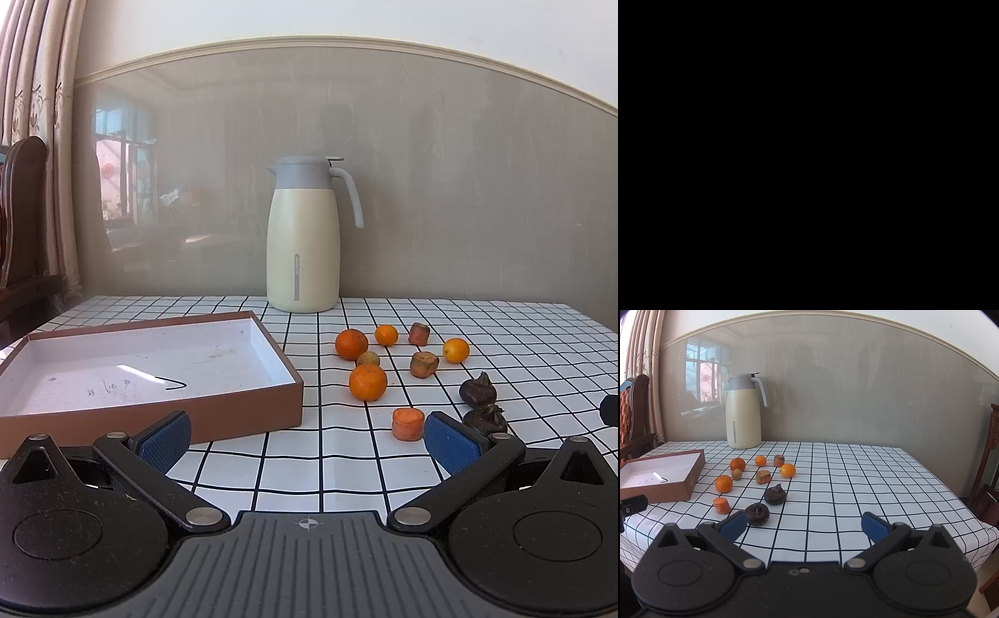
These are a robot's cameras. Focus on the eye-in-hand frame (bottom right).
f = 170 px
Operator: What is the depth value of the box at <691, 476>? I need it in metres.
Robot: 0.345 metres
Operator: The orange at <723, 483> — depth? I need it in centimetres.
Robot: 34.3 centimetres
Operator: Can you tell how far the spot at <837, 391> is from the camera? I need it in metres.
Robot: 0.633 metres
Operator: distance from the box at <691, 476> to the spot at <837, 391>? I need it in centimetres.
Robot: 57.7 centimetres
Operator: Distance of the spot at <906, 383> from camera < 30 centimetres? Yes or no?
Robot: no
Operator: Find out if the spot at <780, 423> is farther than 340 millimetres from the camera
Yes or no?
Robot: yes
